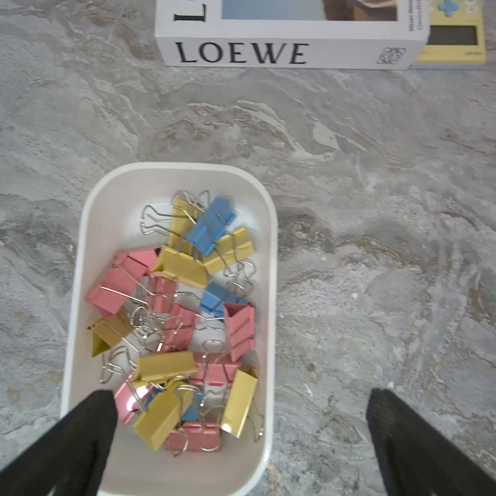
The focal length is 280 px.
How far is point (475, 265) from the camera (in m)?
0.287
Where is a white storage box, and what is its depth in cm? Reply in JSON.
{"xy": [142, 473], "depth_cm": 23.0}
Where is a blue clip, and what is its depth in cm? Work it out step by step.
Pixel: (208, 231)
Opposite edges: (195, 247), (228, 203)
Apparent size = sqrt((228 - 195)^2 + (247 - 203)^2) = 55 px
True size: about 5.4 cm
Distance from the camera = focal length * true size / apparent size = 280 * 5.4 / 55 = 27.5 cm
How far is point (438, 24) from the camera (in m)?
0.305
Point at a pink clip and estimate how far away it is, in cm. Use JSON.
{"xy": [203, 437], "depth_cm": 24.9}
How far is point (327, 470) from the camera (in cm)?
26.5
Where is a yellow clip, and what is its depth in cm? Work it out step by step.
Pixel: (214, 263)
Opposite edges: (202, 263), (250, 239)
Apparent size = sqrt((250 - 202)^2 + (263 - 239)^2) = 54 px
True size: about 5.2 cm
Distance from the camera = focal length * true size / apparent size = 280 * 5.2 / 54 = 27.0 cm
